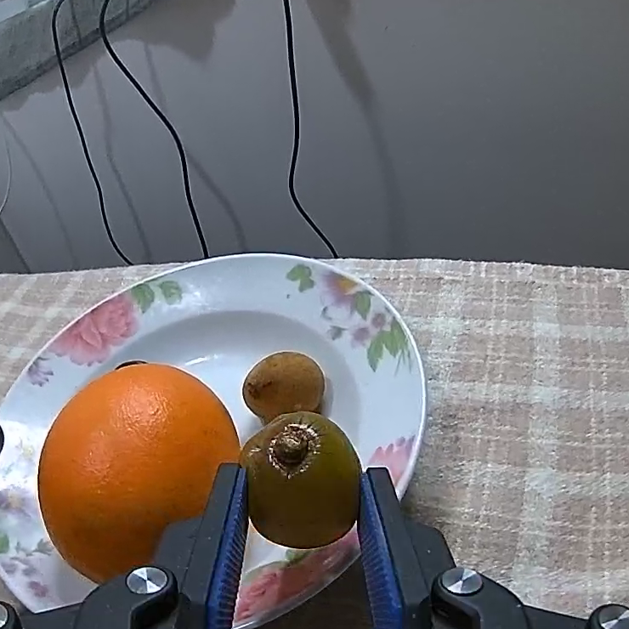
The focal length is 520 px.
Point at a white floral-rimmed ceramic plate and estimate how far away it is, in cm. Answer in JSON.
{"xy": [215, 316], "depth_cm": 24.3}
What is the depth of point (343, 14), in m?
0.34
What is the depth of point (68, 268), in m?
0.63
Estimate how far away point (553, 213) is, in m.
0.40
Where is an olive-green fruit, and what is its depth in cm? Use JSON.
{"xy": [286, 382], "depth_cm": 19.3}
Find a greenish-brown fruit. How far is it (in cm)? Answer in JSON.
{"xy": [300, 462], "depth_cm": 11.3}
